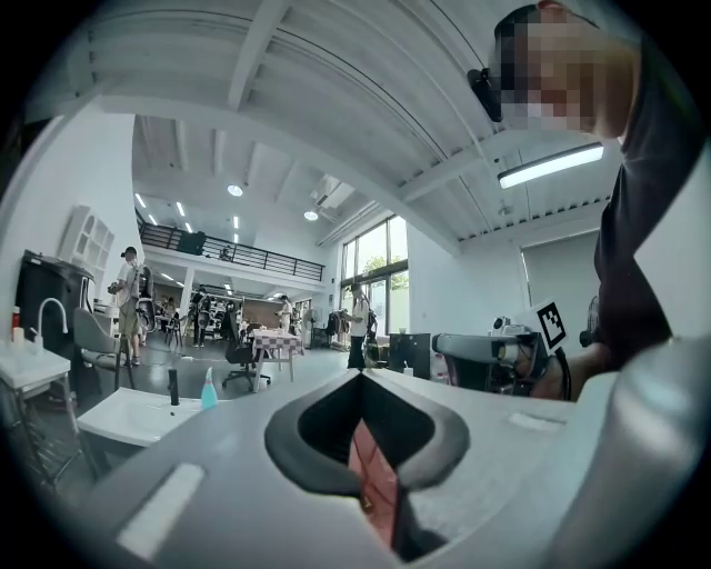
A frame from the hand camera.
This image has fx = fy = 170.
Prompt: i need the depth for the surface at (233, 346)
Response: ~5.9 ft.

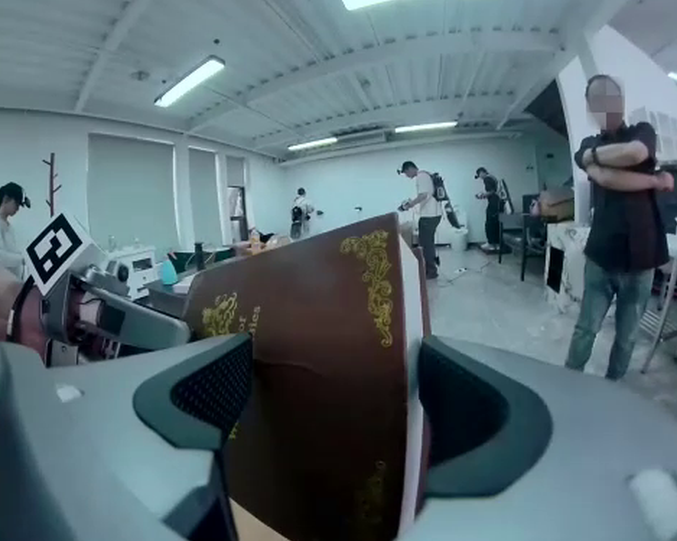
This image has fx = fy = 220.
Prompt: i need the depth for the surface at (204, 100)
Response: ~7.5 ft.

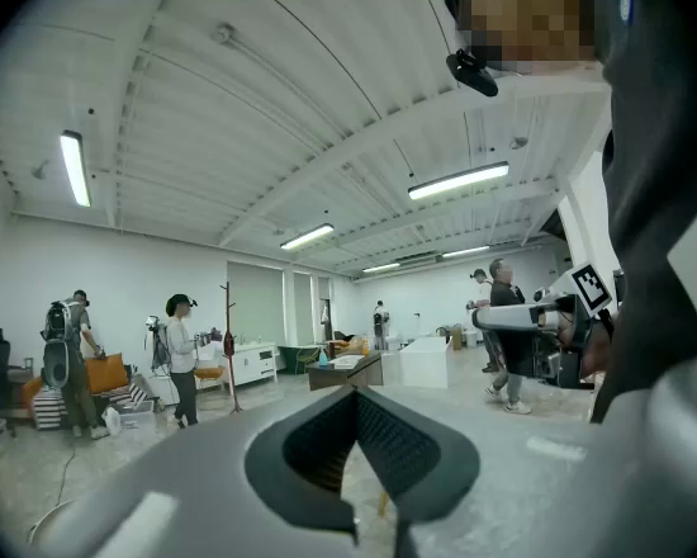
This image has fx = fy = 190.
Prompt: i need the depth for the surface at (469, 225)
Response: ~12.1 ft.

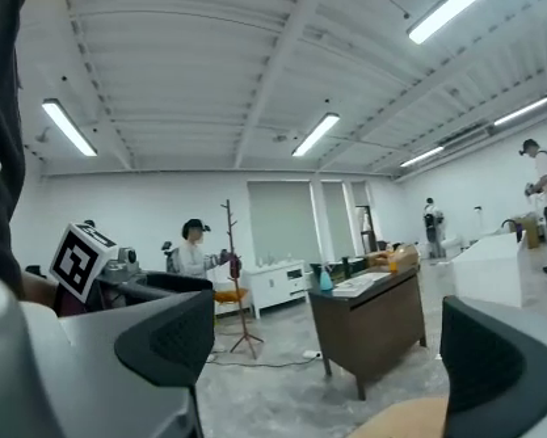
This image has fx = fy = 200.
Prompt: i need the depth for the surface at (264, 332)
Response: ~8.3 ft.

